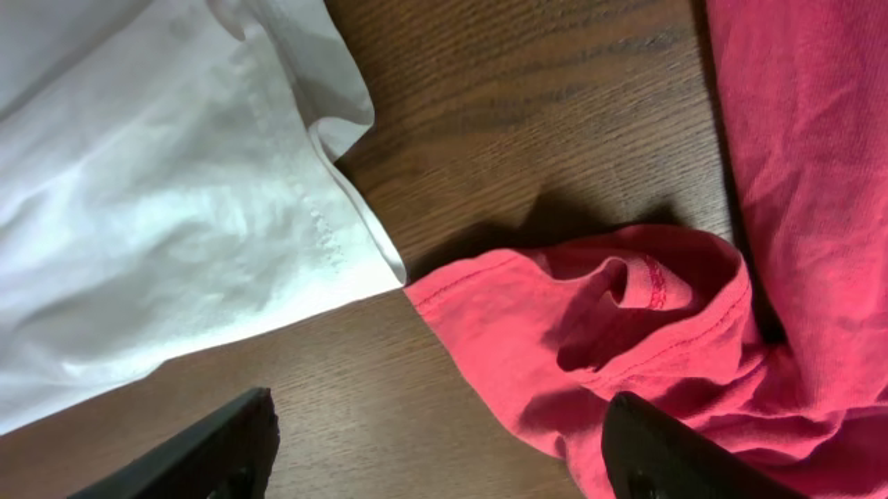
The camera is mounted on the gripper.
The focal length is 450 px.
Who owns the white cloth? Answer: I can't tell from the photo who owns it.
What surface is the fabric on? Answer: a dark brown wooden surface
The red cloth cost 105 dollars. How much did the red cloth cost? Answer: 105 dollars
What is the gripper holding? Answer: nothing
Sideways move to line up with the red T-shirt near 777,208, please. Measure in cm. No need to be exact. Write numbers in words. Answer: Eleven centimetres to the right
